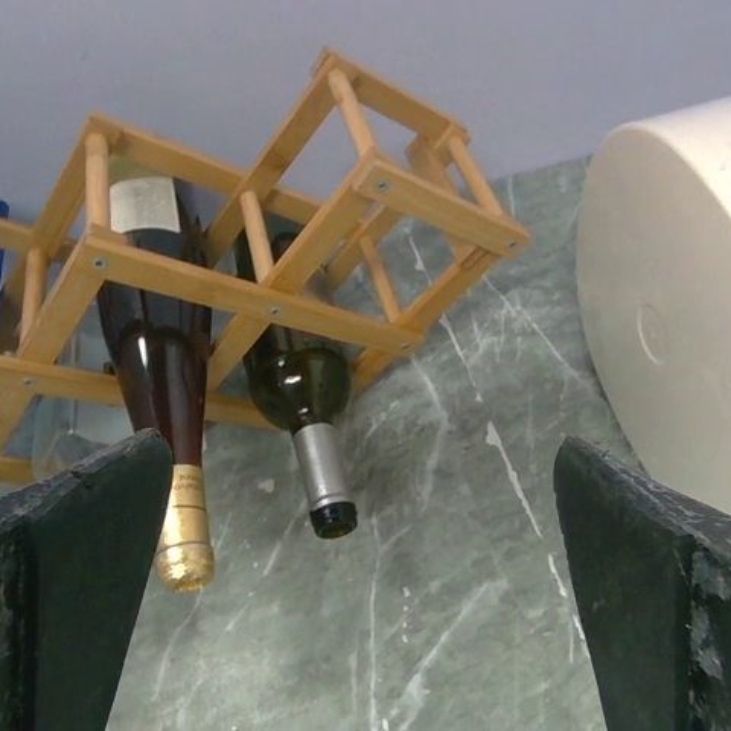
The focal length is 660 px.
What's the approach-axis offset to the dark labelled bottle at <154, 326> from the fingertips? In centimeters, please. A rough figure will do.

Roughly 19 cm.

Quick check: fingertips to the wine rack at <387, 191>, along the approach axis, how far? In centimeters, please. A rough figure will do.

22 cm ahead.

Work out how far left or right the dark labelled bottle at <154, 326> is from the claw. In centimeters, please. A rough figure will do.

Close to 14 cm to the left.

